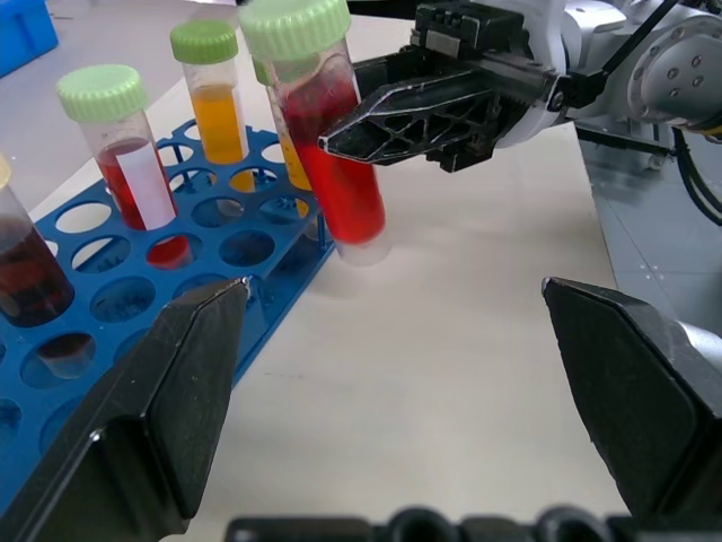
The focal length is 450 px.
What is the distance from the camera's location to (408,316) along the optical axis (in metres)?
0.247

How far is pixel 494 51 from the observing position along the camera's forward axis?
17.3 centimetres

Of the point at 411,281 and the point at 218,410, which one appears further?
the point at 411,281

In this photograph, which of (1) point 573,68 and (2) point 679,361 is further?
(1) point 573,68

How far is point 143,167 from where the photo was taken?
0.691 feet

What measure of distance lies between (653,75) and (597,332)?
0.692 ft

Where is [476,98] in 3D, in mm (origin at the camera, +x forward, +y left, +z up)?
(169, -46, 66)

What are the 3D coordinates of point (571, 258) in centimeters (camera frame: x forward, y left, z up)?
(28.1, -13.7, 0.8)

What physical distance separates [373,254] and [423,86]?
3.14 inches

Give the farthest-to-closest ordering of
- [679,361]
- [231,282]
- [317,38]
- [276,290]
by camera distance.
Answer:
[276,290] > [317,38] > [231,282] > [679,361]

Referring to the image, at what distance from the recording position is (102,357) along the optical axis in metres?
0.179

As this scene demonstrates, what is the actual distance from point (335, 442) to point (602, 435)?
0.453ft

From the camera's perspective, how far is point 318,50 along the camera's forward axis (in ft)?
0.457

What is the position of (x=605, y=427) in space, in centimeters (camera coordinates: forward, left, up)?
(7.8, -4.5, -2.8)

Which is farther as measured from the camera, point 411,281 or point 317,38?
point 411,281

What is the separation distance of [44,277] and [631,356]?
205 millimetres

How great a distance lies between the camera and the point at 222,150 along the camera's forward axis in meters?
0.271

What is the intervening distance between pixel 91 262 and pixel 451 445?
19.7cm

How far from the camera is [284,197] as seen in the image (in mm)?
256

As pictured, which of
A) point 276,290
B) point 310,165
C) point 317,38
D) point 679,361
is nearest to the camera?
point 679,361

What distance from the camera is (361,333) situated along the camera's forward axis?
9.42 inches

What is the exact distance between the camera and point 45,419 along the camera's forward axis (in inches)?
6.35

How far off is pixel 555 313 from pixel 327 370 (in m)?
0.147
